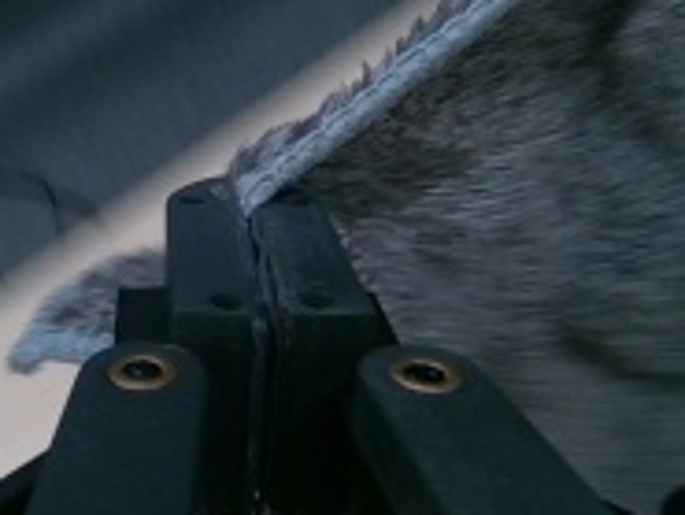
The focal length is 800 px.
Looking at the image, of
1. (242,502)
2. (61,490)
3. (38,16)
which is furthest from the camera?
(38,16)

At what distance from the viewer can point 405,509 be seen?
6.7 cm

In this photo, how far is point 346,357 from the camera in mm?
83

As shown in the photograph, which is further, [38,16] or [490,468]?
[38,16]

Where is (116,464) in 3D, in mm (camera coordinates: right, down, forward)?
(-17, 16, 59)

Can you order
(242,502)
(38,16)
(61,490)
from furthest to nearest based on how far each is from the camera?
(38,16), (242,502), (61,490)

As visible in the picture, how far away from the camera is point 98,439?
2.43 inches

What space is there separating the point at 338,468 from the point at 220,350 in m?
0.018

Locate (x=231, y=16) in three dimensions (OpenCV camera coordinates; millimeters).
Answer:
(-224, -487, 1588)

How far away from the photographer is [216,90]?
145.0cm

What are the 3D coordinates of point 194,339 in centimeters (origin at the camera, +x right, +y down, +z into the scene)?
(-1.5, 0.8, 8.1)

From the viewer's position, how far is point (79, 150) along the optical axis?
138.4cm

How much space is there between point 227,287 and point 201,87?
1.431 m

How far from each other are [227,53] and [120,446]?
152.2 centimetres

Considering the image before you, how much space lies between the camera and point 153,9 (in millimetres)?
1639

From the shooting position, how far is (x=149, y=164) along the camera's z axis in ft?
4.416

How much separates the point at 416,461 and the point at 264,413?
0.086 ft

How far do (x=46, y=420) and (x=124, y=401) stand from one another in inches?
12.94

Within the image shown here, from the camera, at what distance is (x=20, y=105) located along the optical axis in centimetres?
148.3

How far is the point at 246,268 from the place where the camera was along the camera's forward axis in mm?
92

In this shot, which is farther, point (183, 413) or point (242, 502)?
point (242, 502)

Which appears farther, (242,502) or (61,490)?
(242,502)
